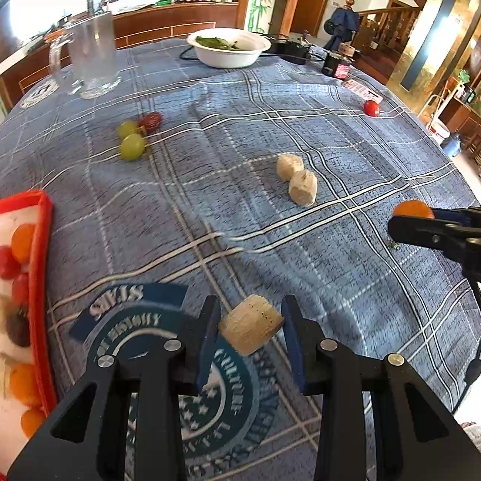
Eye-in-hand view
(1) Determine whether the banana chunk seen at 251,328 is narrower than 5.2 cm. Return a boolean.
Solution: True
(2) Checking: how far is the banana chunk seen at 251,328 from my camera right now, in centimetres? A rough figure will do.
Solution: Looking through the camera, the banana chunk seen at 251,328 is about 10 cm away.
